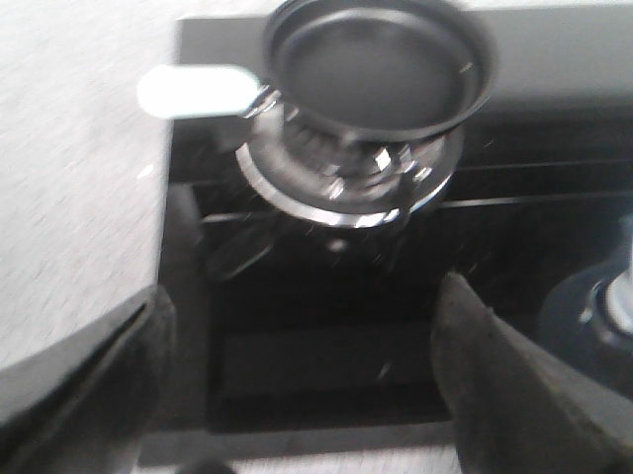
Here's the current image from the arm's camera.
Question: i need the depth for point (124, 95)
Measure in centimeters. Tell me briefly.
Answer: Around 43.5 centimeters.

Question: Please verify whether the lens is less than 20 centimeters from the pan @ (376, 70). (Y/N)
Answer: N

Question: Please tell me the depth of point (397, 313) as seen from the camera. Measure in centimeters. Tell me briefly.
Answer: About 32.2 centimeters.

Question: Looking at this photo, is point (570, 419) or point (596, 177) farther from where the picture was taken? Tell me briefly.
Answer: Point (596, 177) is the farther one.

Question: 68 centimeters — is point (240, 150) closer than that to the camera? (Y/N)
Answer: Y

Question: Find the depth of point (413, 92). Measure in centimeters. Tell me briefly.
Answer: It's 34.1 centimeters away.

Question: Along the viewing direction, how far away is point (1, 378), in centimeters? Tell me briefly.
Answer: Around 6.9 centimeters.

